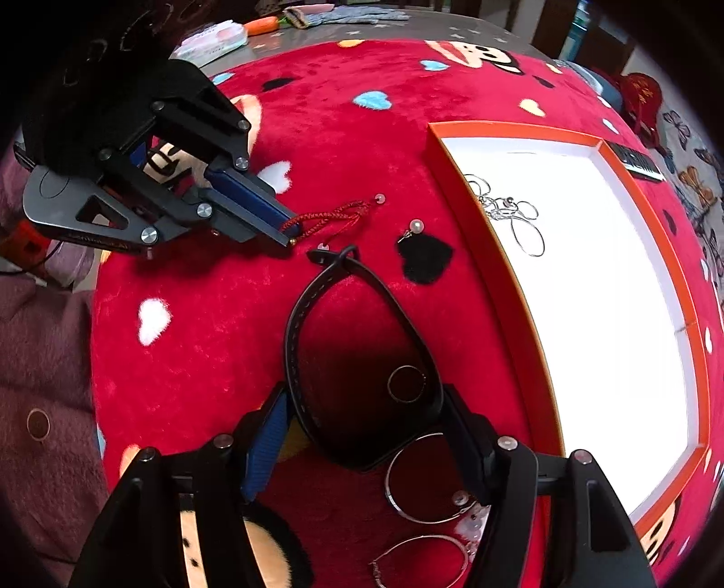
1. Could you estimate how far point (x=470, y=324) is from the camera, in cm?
12.7 cm
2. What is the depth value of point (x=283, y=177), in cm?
15.2 cm
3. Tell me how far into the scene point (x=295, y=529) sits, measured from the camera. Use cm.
10.1 cm
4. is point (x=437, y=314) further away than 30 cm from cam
Nope
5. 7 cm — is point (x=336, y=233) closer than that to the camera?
Nope
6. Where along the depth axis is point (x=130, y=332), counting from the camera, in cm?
12.8 cm
